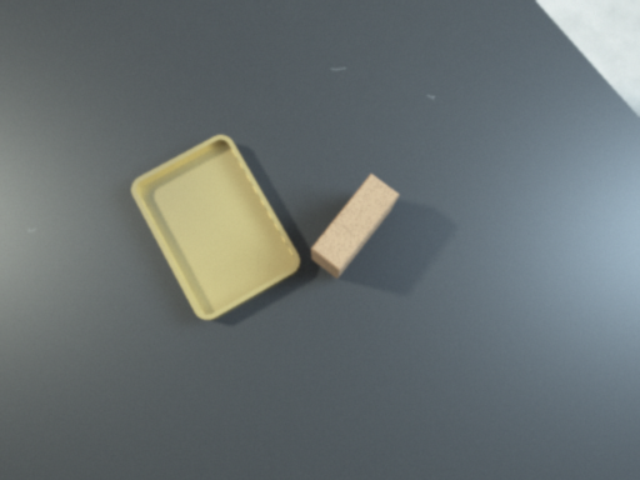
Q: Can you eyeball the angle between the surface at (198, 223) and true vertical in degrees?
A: 90
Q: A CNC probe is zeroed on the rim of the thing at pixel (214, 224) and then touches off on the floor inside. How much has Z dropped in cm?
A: 0.8
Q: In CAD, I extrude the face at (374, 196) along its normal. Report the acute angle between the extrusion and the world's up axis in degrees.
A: 0
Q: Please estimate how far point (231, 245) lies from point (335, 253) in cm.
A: 7.0
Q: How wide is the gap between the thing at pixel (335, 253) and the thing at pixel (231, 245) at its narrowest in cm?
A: 0.7
